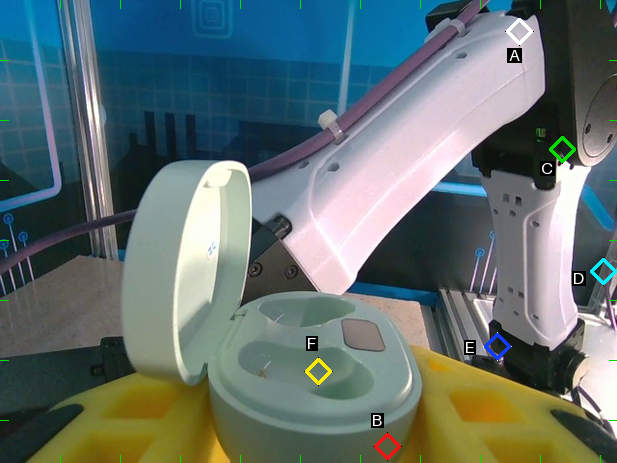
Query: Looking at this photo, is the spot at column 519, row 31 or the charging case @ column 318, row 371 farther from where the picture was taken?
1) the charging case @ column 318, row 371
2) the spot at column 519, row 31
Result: 2) the spot at column 519, row 31
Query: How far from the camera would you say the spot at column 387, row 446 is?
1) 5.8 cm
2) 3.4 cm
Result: 1) 5.8 cm
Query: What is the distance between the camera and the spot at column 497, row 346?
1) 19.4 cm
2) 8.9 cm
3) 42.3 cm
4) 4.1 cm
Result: 3) 42.3 cm
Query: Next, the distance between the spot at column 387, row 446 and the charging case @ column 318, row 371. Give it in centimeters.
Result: 1.7 cm
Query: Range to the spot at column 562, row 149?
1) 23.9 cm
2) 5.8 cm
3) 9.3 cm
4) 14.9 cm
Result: 1) 23.9 cm
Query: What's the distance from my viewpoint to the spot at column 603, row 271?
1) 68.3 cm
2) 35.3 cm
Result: 1) 68.3 cm
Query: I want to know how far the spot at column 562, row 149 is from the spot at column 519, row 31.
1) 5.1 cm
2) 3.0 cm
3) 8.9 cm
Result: 3) 8.9 cm
